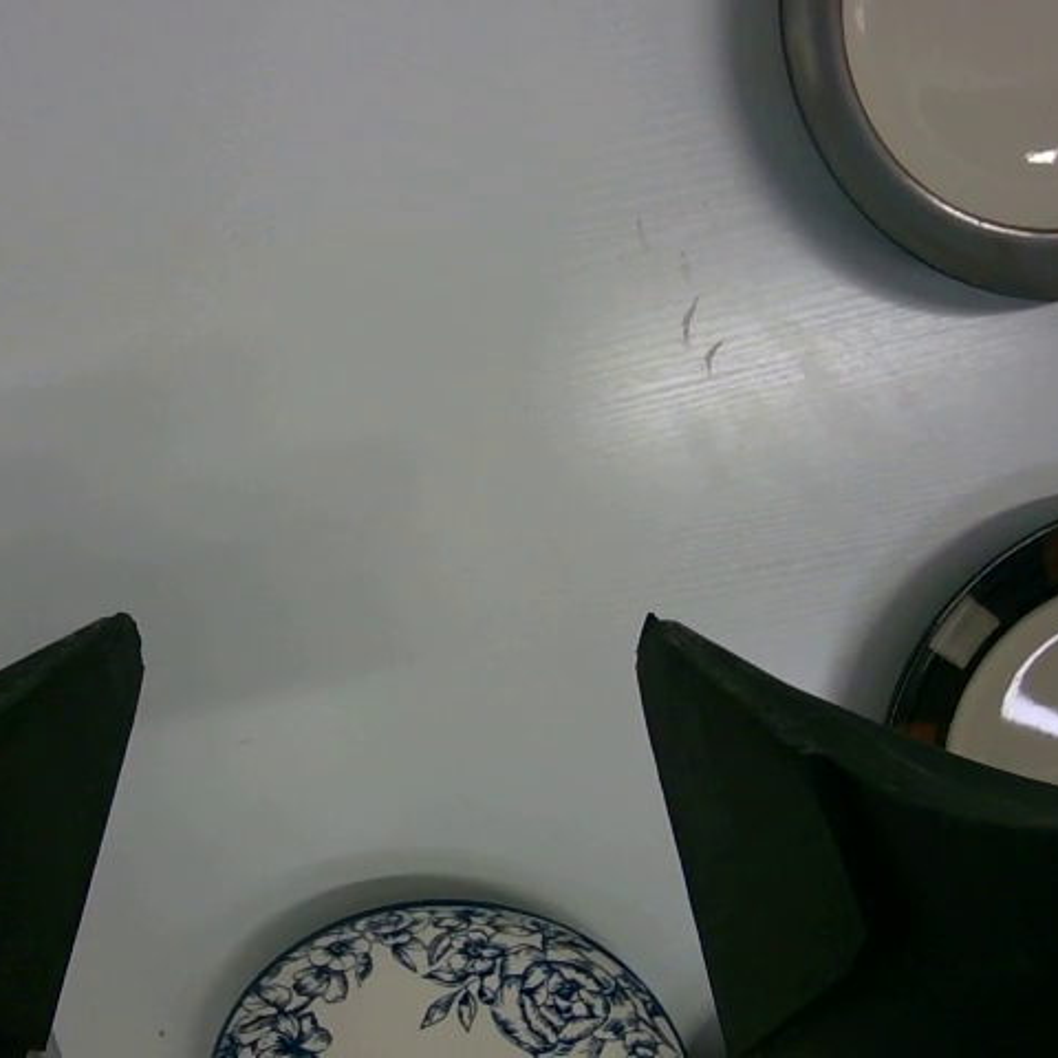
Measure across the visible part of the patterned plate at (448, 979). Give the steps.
Real span ≈ 16.3 cm
Edges: (258, 979), (638, 979)
Span in pixels = 638 - 258 = 380 px
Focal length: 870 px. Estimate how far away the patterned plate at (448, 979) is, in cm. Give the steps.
Distance from the camera = focal length × real span / span in pixels = 870 × 16.3 / 380 = 37.3 cm
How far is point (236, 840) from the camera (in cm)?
38.5
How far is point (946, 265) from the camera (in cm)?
31.5
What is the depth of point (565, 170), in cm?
33.8
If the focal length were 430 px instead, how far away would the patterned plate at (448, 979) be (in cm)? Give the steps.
Distance from the camera = focal length × real span / span in pixels = 430 × 16.3 / 380 = 18.4 cm
